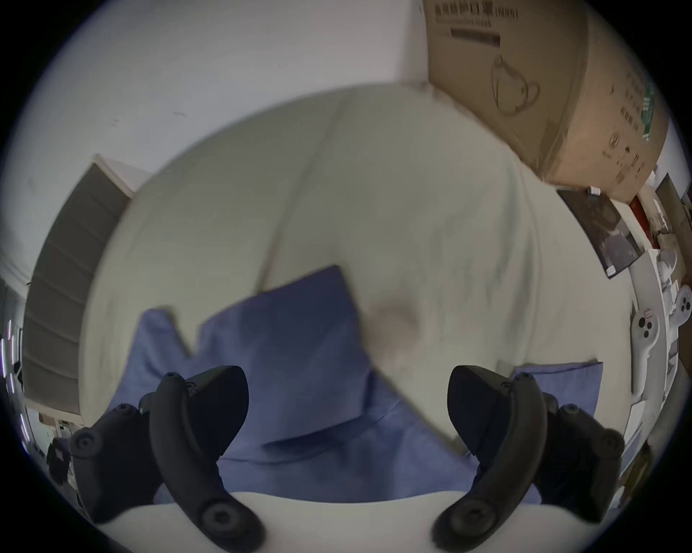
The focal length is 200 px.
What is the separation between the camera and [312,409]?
133mm

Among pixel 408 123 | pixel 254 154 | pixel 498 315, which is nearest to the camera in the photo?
pixel 498 315

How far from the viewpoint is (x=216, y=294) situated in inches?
7.70

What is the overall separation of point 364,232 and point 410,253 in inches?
1.96

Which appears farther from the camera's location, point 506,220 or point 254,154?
point 254,154

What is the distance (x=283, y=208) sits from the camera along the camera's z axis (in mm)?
234

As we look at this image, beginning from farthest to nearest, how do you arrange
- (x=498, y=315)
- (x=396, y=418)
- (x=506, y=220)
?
1. (x=506, y=220)
2. (x=498, y=315)
3. (x=396, y=418)

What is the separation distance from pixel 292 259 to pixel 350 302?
0.07 meters

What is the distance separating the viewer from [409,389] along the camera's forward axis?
13.2 cm

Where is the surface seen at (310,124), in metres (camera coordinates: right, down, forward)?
(-0.074, -0.317, 0.345)

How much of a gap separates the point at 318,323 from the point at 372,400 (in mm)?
74

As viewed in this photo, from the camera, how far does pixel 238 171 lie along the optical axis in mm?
307

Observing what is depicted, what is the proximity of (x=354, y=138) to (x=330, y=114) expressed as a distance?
15.7cm

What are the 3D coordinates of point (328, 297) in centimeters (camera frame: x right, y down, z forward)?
(-1.5, 1.7, 17.1)

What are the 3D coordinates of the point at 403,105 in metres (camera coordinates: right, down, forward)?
(0.127, -0.379, 0.337)

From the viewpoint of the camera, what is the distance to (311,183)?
245 millimetres

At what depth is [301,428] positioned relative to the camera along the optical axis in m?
0.13

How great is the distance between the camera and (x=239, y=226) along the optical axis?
23.6cm

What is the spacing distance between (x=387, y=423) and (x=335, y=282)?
122 millimetres

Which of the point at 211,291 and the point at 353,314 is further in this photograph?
the point at 211,291

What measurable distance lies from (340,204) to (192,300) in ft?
0.69

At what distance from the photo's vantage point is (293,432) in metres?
0.12

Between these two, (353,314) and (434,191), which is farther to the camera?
(434,191)
